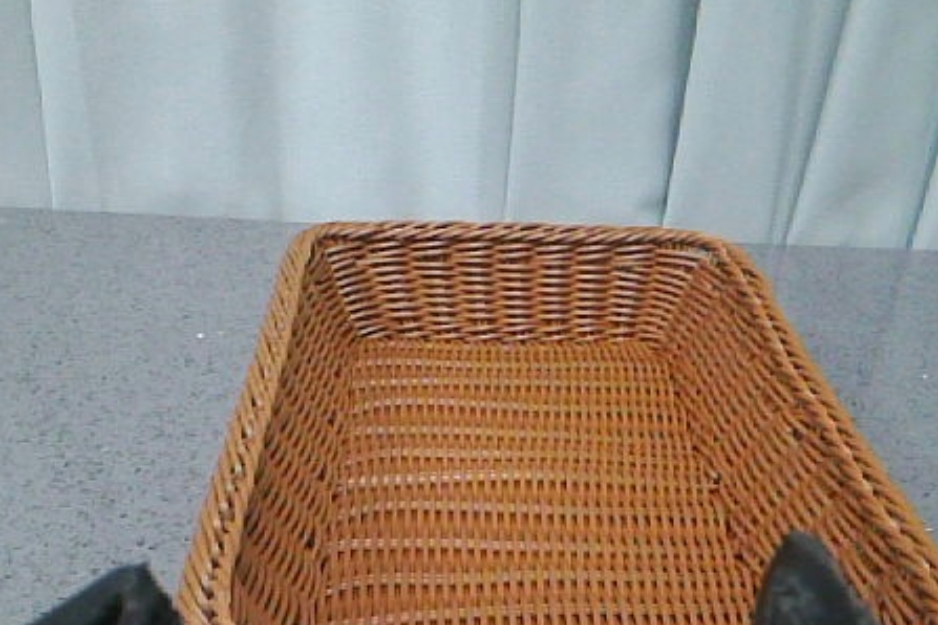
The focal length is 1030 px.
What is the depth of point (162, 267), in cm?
65.2
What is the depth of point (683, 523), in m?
0.442
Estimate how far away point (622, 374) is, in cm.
54.8
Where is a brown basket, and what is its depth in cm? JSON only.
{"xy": [525, 454], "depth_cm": 47.8}
